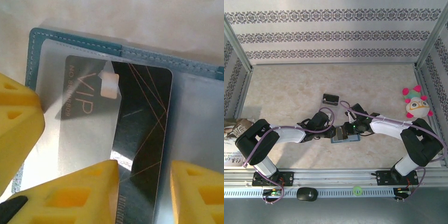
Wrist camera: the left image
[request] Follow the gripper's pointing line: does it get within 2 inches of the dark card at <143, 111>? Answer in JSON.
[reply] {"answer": true}
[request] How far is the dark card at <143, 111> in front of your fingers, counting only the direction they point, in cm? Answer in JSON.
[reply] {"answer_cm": 1.6}
